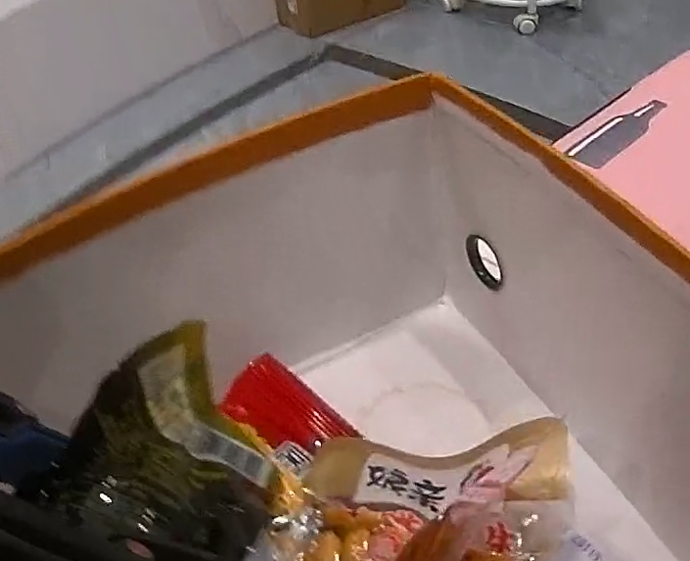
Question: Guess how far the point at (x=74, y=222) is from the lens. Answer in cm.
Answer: around 21.0 cm

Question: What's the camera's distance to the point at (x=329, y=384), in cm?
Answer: around 29.7 cm

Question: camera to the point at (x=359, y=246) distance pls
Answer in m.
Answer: around 0.271 m

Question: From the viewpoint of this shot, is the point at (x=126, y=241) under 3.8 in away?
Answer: no

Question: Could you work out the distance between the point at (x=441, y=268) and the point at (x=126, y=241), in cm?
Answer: around 13.1 cm

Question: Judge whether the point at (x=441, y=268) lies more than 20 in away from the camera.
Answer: no

